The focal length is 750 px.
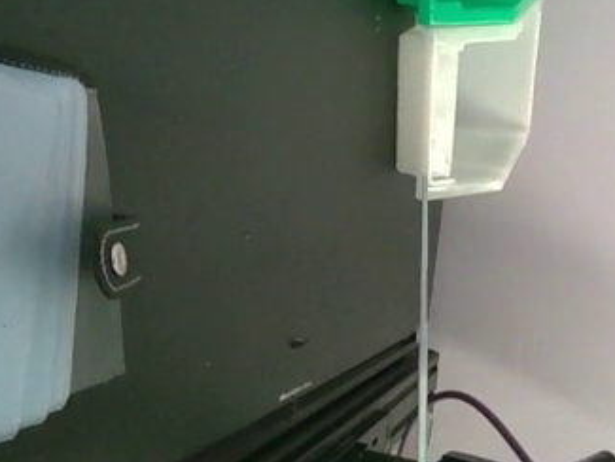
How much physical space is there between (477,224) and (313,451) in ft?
1.320

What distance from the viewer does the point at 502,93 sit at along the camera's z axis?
0.646m

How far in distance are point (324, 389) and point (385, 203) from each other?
14.4cm

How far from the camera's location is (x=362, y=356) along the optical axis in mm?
544

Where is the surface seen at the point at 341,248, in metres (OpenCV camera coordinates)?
(0.022, 0.011, 0.468)

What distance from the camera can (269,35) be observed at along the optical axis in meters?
0.344

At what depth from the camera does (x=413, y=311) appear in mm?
668

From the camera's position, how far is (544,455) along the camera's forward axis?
0.759m

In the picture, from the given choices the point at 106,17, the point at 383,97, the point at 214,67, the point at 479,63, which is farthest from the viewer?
the point at 479,63

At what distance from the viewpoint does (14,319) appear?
0.675 feet

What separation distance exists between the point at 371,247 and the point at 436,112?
4.07 inches

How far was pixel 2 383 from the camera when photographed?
20.5 centimetres

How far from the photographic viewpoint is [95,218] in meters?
0.231

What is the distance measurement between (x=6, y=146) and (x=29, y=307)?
0.043m

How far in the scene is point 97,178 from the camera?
232 mm

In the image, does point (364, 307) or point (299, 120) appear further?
point (364, 307)

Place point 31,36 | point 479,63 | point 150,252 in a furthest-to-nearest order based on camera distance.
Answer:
1. point 479,63
2. point 150,252
3. point 31,36

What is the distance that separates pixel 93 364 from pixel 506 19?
376 mm

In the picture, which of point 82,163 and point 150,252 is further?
point 150,252

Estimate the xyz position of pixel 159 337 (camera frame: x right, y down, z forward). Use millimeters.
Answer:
(-56, 41, 293)

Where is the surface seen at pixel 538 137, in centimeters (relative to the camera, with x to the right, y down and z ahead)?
(24.0, -9.8, 75.6)

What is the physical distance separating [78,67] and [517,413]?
25.92 inches

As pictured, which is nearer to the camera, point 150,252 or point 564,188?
point 150,252
